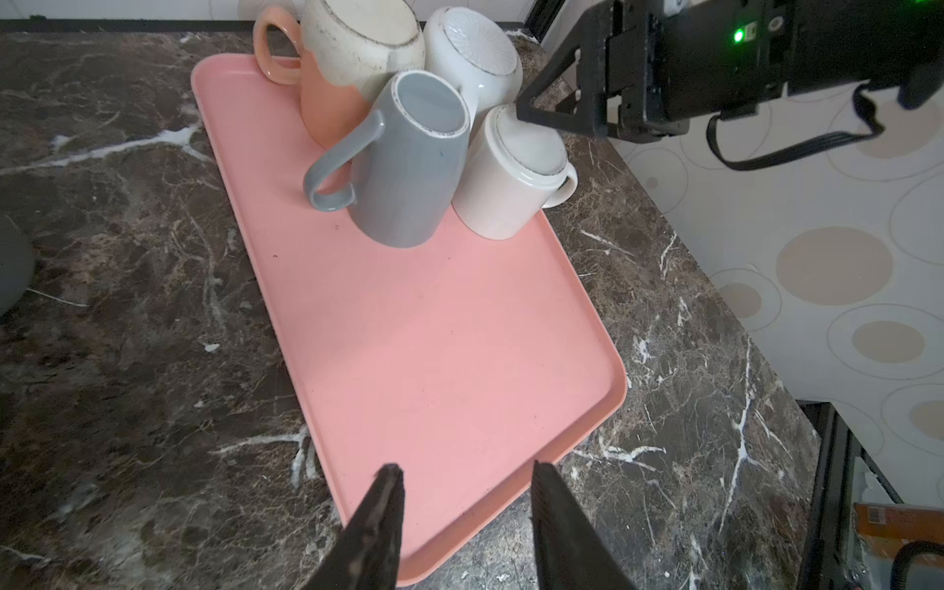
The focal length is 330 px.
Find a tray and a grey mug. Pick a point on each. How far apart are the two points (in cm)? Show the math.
Tray: pixel (434, 358), depth ~ 25.6 cm
Grey mug: pixel (403, 168), depth ~ 20.9 cm
Difference across the image ~ 12.1 cm
Depth difference = 25.6 - 20.9 = 4.7 cm
Distance = sqrt(difference across the image**2 + depth difference**2) = sqrt(12.1**2 + 4.7**2) = 13.0 cm
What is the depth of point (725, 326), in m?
0.448
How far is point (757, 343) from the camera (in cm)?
53.3
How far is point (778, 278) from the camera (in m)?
0.481
